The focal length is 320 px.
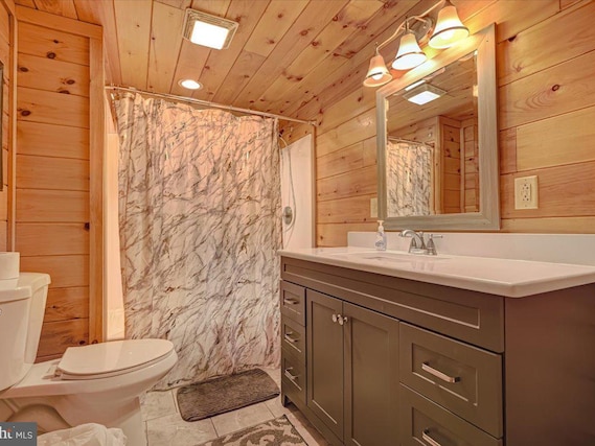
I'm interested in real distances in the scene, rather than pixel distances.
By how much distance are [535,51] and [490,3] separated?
32 cm

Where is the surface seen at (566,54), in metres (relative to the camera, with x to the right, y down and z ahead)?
(0.90, -0.56, 1.07)

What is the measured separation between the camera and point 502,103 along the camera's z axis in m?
1.26

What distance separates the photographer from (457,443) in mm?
864

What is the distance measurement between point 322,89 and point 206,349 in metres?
2.07

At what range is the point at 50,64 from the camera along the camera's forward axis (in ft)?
5.41

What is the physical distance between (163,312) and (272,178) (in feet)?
3.99

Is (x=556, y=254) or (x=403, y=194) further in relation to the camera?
(x=403, y=194)

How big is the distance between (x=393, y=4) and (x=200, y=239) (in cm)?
177

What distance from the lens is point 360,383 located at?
4.07 ft

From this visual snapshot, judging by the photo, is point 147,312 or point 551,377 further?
point 147,312

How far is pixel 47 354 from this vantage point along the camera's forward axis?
1630 mm

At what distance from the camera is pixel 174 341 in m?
2.15

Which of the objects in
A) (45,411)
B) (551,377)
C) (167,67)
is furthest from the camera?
(167,67)

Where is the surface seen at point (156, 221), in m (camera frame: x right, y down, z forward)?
(-0.91, -0.01, 2.09)

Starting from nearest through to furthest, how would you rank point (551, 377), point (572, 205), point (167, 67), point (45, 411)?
1. point (551, 377)
2. point (572, 205)
3. point (45, 411)
4. point (167, 67)

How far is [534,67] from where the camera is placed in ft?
3.80

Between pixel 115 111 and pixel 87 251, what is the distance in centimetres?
94

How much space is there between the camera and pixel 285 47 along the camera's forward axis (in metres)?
1.92

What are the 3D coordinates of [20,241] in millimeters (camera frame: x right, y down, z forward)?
(-1345, 91, 1572)

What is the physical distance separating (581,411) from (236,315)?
1909 millimetres

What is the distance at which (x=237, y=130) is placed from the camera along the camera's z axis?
238 cm

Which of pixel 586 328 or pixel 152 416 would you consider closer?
pixel 586 328
